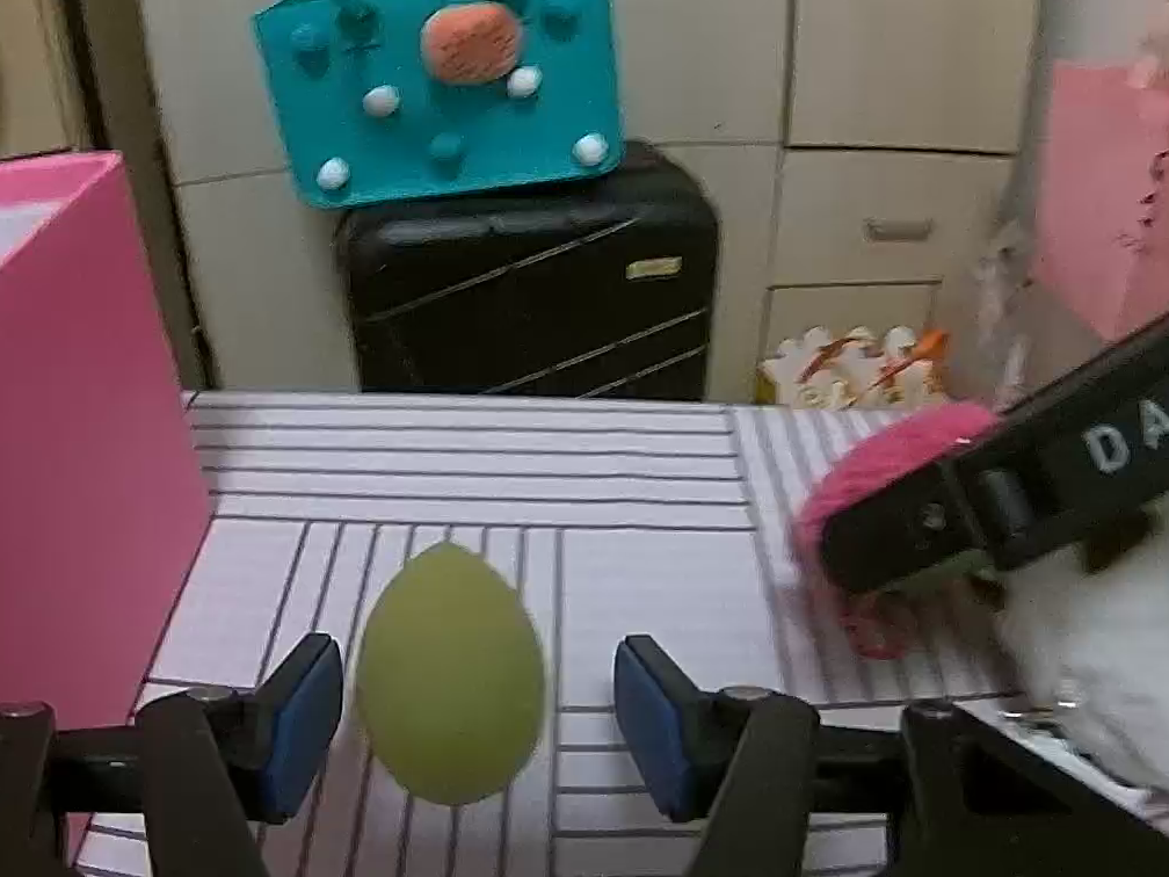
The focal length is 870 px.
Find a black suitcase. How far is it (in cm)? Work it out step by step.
Location: (578, 288)
Edges: (340, 265), (715, 271)
Size in pixels = √((715 − 340)² + (271 − 265)²) = 375 px
Physical size ≈ 33.4 cm
Distance = focal length × physical size / size in pixels = 870 × 33.4 / 375 = 77.5 cm
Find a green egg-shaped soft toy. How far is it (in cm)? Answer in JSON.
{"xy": [449, 665], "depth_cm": 15.0}
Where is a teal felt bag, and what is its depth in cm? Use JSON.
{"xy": [430, 63], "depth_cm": 62.9}
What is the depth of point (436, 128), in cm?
69.1
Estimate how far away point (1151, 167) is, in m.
0.572
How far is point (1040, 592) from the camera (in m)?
0.153
